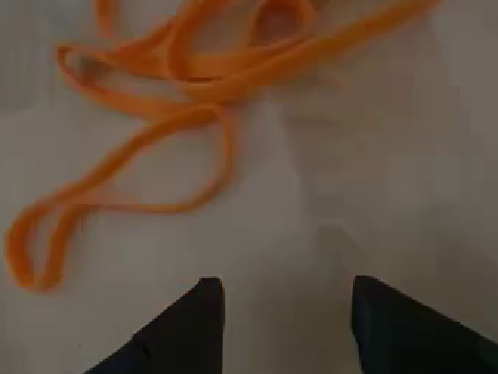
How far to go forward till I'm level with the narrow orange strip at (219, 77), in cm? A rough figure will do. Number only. 4
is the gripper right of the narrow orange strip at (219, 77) Yes.
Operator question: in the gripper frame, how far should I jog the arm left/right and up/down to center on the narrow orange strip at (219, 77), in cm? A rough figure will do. left by 2, up by 5
